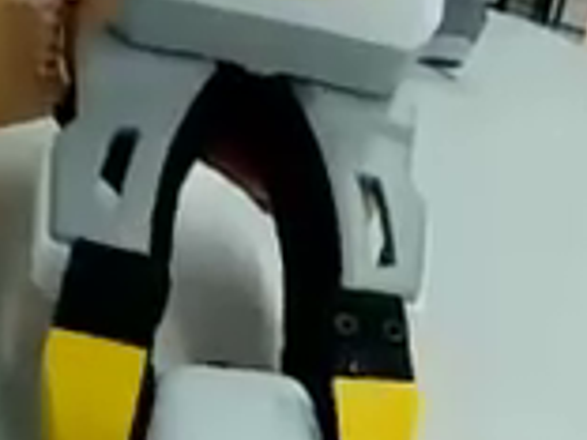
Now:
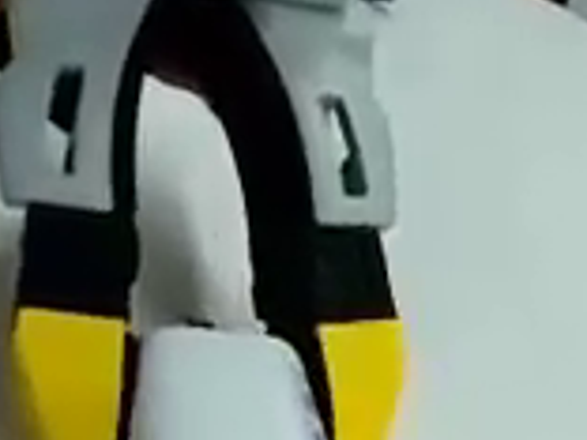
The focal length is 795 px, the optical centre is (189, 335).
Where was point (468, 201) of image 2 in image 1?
[518, 258]
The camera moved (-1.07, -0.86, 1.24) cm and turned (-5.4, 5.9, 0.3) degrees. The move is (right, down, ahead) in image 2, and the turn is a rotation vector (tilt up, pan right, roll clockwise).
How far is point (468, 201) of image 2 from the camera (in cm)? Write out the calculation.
Same point in image 1: (518, 258)
Lens distortion: too large to triangulate
Depth by eye ≈ 34.2 cm
